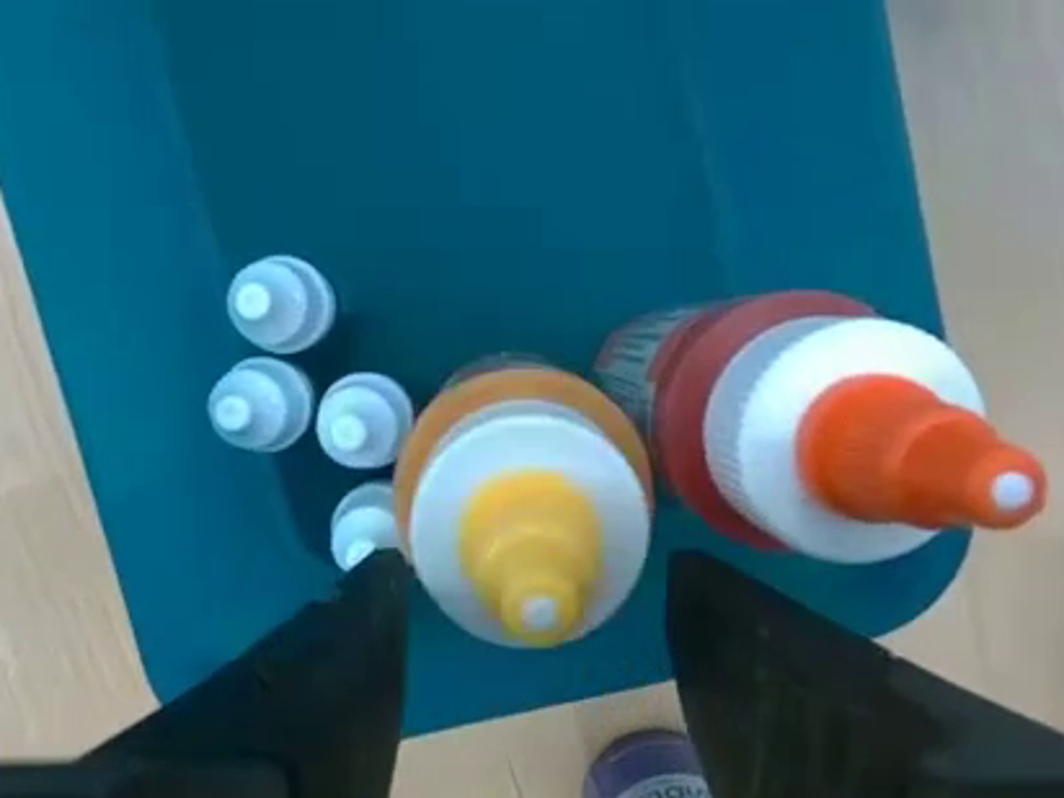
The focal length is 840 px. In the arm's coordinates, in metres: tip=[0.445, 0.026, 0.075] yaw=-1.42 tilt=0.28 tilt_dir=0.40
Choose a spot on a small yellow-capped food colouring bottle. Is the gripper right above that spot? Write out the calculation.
Small yellow-capped food colouring bottle: at (522, 528)
Spot straight below the gripper: (540, 609)
Offset right in the picture ≈ -0.003 m
Offset up in the picture ≈ 0.015 m
Picture right, in the arm's axes = (cos(yaw), sin(yaw)) = (cos(-1.42), sin(-1.42)) = (0.150, -0.989)
Picture up, in the arm's axes = (-sin(yaw), cos(yaw)) = (0.989, 0.150)
Move = offset right · picture right + offset up · picture up = -0.003 · (0.150, -0.989) + 0.015 · (0.989, 0.150) = (0.014, 0.005) m
New position = tip + move = (0.445, 0.026) + (0.014, 0.005) = (0.459, 0.031) m
Length of the move = √(0.014² + 0.005²) = 0.015 m
Lined up (within 0.02 m)? 0.015 < 0.02, so yes
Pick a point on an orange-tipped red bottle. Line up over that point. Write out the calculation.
Orange-tipped red bottle: at (822, 445)
Spot straight below the gripper: (540, 609)
Offset right in the picture ≈ 0.027 m
Offset up in the picture ≈ 0.023 m
Picture right, in the arm's axes = (cos(yaw), sin(yaw)) = (cos(-1.42), sin(-1.42)) = (0.150, -0.989)
Picture up, in the arm's axes = (-sin(yaw), cos(yaw)) = (0.989, 0.150)
Move = offset right · picture right + offset up · picture up = 0.027 · (0.150, -0.989) + 0.023 · (0.989, 0.150) = (0.027, -0.023) m
New position = tip + move = (0.445, 0.026) + (0.027, -0.023) = (0.472, 0.003) m
Length of the move = √(0.027² + (-0.023)²) = 0.035 m
Lined up to begin with (within 0.02 m)? 0.035 ≥ 0.02, so no
